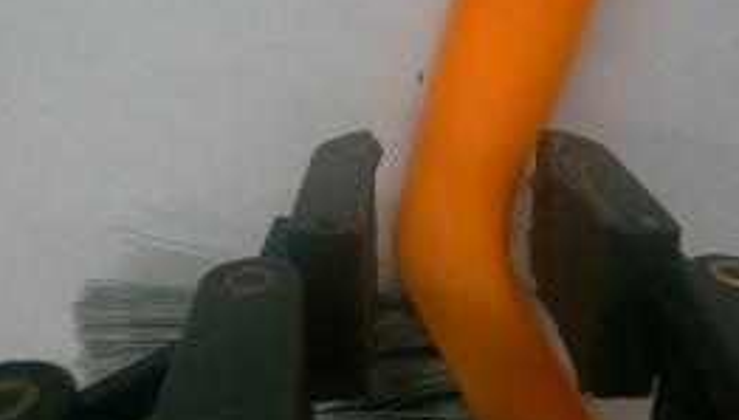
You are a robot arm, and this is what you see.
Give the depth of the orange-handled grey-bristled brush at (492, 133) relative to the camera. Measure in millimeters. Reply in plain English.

The distance between the lens and the orange-handled grey-bristled brush at (492, 133) is 91mm.

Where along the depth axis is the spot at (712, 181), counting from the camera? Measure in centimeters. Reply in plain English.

The spot at (712, 181) is at a depth of 10.8cm.

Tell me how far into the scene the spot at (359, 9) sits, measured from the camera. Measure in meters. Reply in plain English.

The camera is separated from the spot at (359, 9) by 0.124m.

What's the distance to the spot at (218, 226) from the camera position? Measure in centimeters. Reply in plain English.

The depth of the spot at (218, 226) is 12.2cm.

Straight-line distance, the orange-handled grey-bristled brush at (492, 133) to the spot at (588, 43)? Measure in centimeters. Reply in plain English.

The estimated distance from the spot at (588, 43) to the orange-handled grey-bristled brush at (492, 133) is 4.0cm.

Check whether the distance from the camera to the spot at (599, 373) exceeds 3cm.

yes

